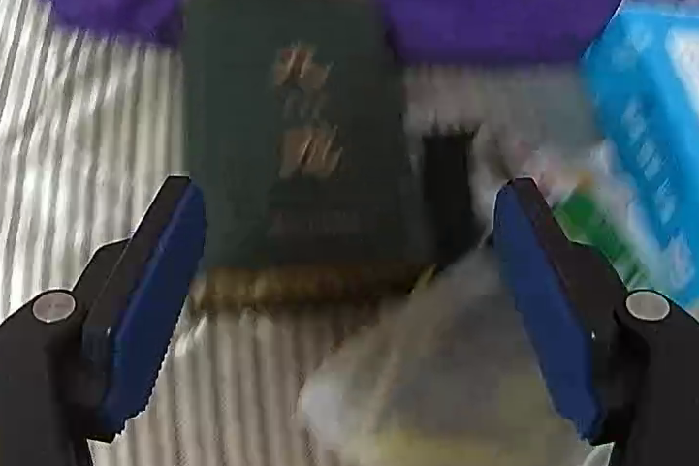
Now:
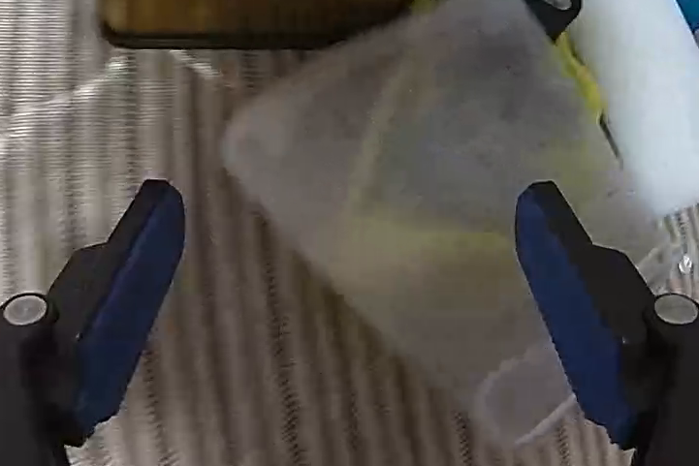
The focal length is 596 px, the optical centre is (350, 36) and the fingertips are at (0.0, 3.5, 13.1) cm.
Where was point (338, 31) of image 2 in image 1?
[367, 296]
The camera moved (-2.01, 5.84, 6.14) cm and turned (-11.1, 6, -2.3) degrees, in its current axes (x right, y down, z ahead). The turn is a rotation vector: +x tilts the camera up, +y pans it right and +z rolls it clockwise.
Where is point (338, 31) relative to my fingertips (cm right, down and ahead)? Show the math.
Same point in image 1: (367, 296)
Lens distortion: too large to triangulate
Estimated depth ≈ 16.7 cm
Right of the camera = (x - centre x) × depth / focal length = (338 - 350) × 16.7 / 596 = -0.3 cm
Down from the camera = (y - centre y) × depth / focal length = (31 - 36) × 16.7 / 596 = -0.1 cm
Offset = (right, down, depth) - fingertips = (-0.3, -0.1, 16.7) - (0.0, 3.5, 13.1) = (-0.3, -3.6, 3.6) cm
Is that point where the fingertips would close? no
